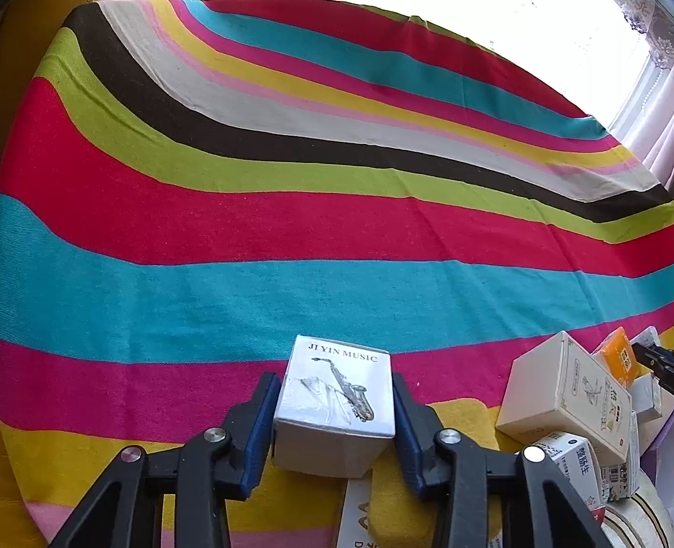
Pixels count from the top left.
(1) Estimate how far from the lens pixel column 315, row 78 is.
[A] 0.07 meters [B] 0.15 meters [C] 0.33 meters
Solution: [C]
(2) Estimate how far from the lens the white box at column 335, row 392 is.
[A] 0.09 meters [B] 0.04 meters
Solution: [A]
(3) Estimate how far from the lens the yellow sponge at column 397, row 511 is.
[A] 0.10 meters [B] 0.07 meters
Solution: [B]
